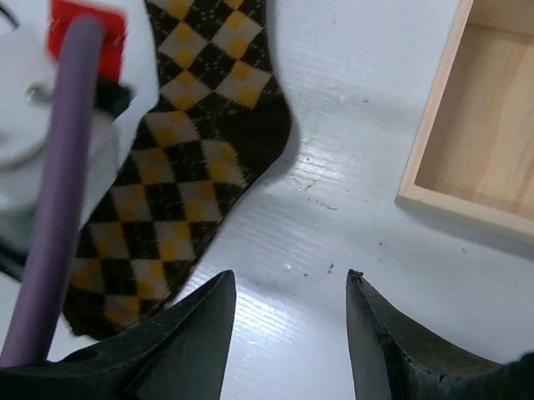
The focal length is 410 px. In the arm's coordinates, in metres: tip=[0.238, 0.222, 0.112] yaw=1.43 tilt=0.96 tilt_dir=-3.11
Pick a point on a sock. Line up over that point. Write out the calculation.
Sock: at (201, 120)
Going straight down, the gripper lands at: (337, 274)
Offset right in the image ≈ -0.086 m
Offset up in the image ≈ 0.098 m
Image right, in the arm's axes = (cos(yaw), sin(yaw)) = (cos(1.43), sin(1.43)) = (0.140, 0.990)
Image up, in the arm's axes = (-sin(yaw), cos(yaw)) = (-0.990, 0.140)
Move = offset right × image right + offset up × image up = -0.086 × (0.140, 0.990) + 0.098 × (-0.990, 0.140) = (-0.109, -0.071) m
Goal = tip + move = (0.238, 0.222) + (-0.109, -0.071) = (0.129, 0.151) m
Distance to move = √((-0.109)² + (-0.071)²) = 0.130 m
Already lined up (within 0.02 m)? 0.130 ≥ 0.02, so no
